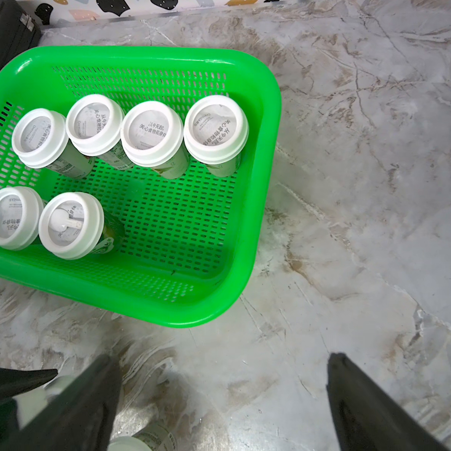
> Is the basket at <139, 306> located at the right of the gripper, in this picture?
no
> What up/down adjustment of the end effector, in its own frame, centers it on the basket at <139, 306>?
Go 3.0in down.
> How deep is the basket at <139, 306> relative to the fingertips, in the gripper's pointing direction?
About 4.2in along the axis.
